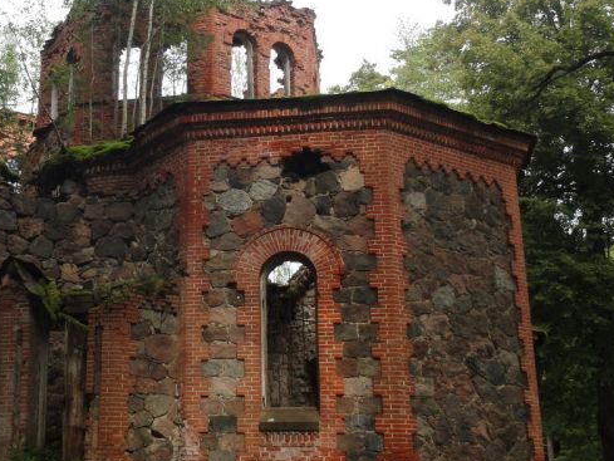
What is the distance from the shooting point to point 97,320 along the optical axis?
455 inches

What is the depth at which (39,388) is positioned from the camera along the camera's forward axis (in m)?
12.1

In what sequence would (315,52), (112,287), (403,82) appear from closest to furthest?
(112,287) → (315,52) → (403,82)

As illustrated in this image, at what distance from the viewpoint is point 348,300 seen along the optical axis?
1158 cm

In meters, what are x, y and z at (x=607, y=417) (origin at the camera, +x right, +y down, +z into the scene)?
(6.33, 4.01, 19.30)

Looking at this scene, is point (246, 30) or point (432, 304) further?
point (246, 30)

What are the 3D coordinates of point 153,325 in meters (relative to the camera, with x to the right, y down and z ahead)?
(-2.14, 1.33, 11.73)

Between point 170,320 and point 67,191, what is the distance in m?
3.39

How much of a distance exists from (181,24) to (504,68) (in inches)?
295

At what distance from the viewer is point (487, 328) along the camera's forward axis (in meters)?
12.6

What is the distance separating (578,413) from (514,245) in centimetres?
898

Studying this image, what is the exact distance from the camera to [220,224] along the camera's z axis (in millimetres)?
12093

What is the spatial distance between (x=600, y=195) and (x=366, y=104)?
9.26 meters

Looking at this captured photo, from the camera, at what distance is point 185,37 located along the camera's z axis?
64.1ft

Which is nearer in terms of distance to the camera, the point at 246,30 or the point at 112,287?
the point at 112,287

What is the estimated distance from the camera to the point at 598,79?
21090 mm

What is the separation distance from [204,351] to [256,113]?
3493 millimetres

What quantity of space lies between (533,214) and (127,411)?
11.3 m

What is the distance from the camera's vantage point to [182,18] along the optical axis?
748 inches

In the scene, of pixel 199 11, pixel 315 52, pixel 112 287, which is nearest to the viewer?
pixel 112 287

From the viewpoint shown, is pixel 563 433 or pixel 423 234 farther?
pixel 563 433

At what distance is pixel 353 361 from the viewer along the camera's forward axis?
37.1 ft

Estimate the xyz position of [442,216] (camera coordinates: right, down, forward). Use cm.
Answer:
(191, -20, 1264)
